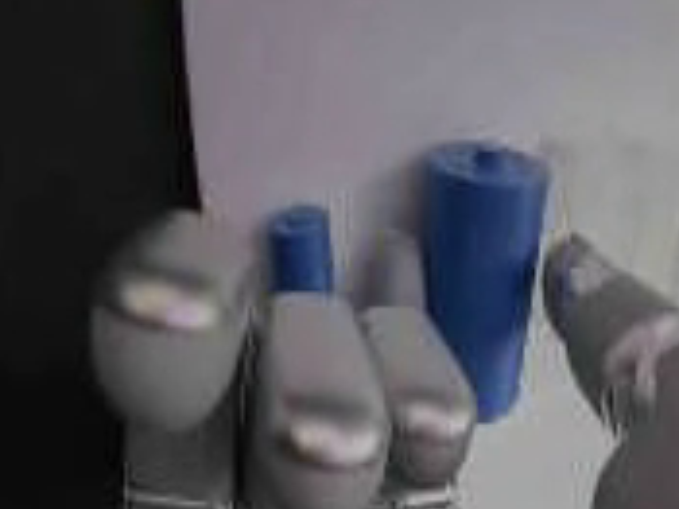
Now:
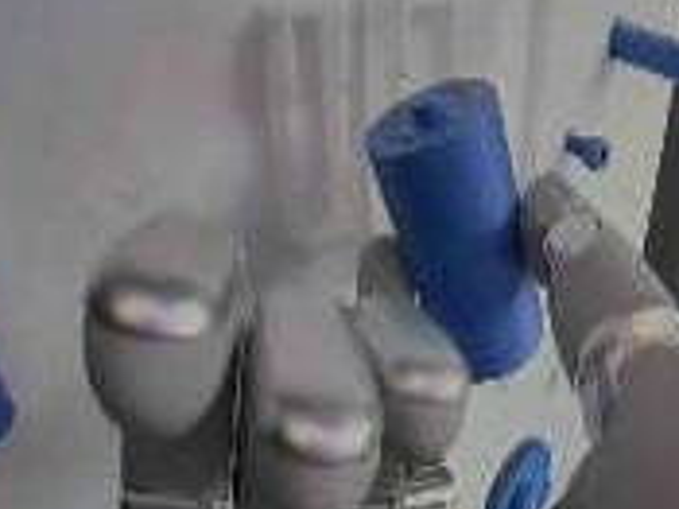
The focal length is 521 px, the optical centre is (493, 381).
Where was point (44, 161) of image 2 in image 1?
[390, 226]
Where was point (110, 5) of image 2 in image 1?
[456, 117]
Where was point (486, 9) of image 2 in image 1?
[674, 146]
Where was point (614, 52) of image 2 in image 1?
out of view
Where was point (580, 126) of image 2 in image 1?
out of view
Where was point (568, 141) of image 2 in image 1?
out of view
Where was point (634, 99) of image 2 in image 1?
out of view
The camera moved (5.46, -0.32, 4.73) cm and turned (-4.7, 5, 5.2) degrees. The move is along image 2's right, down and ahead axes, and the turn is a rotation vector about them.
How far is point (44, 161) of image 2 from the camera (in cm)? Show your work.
In image 1: (390, 226)
Lens distortion: too large to triangulate
Estimated depth ~ 8.5 cm
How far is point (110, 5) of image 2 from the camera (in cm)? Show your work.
In image 1: (456, 117)
Lens distortion: too large to triangulate
Estimated depth ~ 8.3 cm
